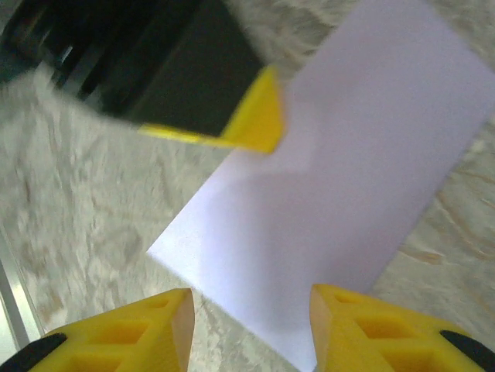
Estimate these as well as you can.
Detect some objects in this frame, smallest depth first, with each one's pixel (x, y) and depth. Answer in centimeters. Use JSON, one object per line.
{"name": "black and yellow block", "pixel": [185, 70], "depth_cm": 10.6}
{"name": "white paper sheet", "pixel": [382, 112], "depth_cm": 16.2}

